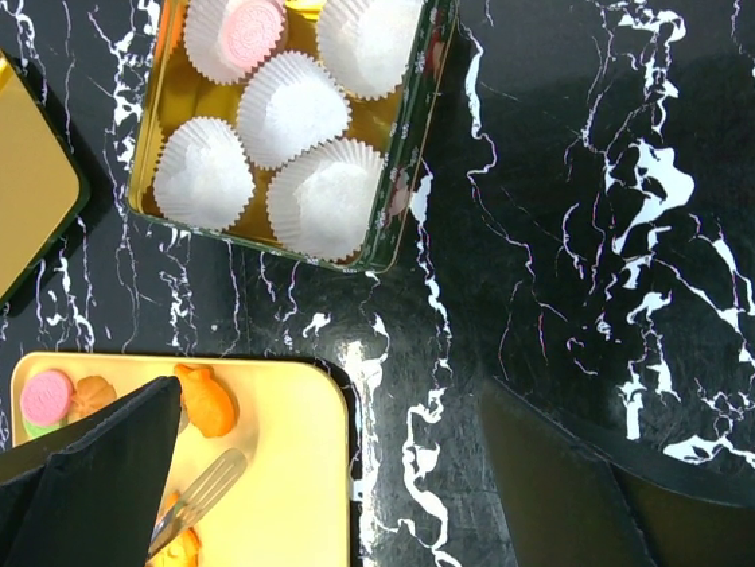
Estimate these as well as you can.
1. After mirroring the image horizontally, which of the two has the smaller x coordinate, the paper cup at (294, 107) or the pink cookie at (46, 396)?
the paper cup
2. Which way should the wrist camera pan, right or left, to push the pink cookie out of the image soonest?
right
